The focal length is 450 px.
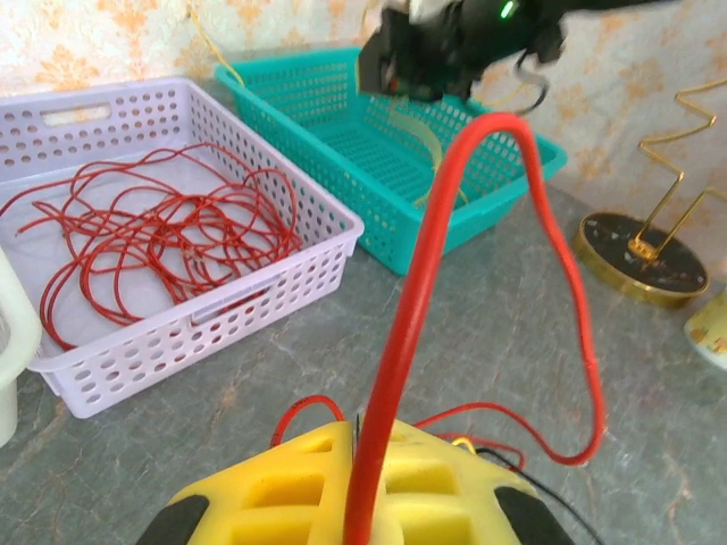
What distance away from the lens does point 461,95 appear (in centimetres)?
41.5

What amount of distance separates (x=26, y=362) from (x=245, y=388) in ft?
0.500

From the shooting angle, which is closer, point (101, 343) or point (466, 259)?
point (101, 343)

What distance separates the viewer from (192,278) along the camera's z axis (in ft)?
1.292

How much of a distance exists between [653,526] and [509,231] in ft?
1.104

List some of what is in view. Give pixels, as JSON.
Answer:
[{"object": "red strand", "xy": [420, 284]}]

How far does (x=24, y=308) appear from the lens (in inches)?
9.45

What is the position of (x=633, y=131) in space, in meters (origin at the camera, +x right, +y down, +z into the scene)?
(0.383, -0.198, 0.615)

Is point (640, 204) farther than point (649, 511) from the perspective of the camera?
Yes

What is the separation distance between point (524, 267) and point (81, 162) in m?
0.514

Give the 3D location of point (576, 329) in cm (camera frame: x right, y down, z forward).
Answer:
(22.2, 5.7, 45.2)

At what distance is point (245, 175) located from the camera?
49.3 cm

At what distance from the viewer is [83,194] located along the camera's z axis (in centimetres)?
46.0

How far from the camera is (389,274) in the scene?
0.463 m

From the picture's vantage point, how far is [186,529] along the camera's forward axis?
55 millimetres

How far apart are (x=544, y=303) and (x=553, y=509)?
0.705 ft

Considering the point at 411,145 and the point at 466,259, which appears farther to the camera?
the point at 411,145

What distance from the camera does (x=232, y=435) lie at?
0.316 meters
